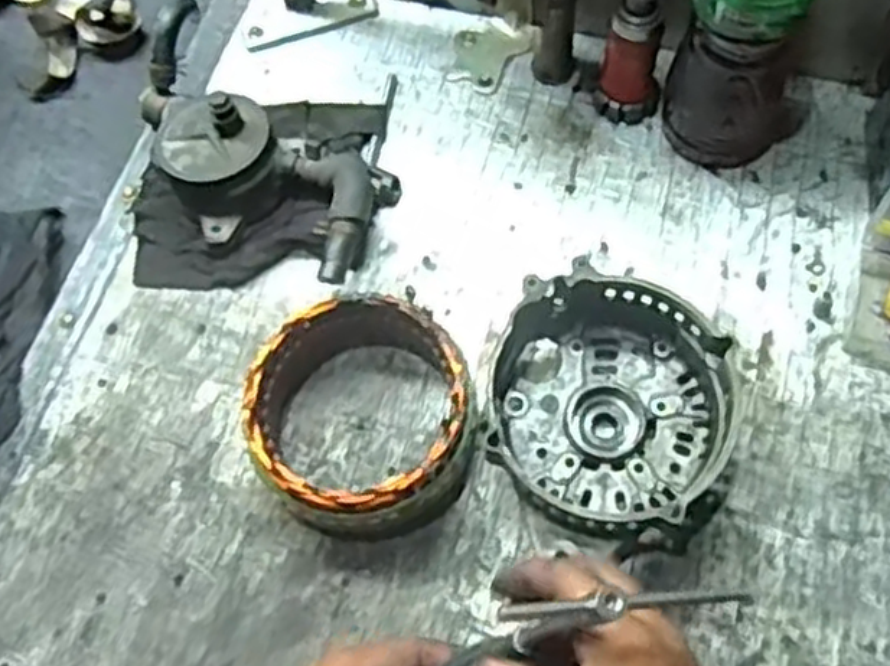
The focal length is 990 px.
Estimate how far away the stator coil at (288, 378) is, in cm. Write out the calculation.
Opposite edges: (358, 295), (358, 540)
Physical size ~ 14.6 cm
Size in the image = 540 - 295 = 245 px
Distance from the camera = focal length * physical size / size in the image = 990 * 14.6 / 245 = 59.0 cm
